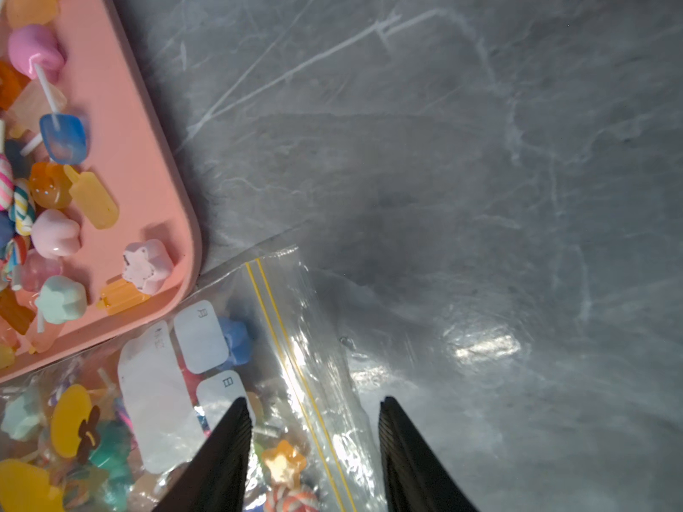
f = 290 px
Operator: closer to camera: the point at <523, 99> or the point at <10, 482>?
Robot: The point at <523, 99>.
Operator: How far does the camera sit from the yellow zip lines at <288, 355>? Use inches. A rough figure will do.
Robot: 5 inches.
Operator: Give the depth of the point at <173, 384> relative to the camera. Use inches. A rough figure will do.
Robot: 5 inches.
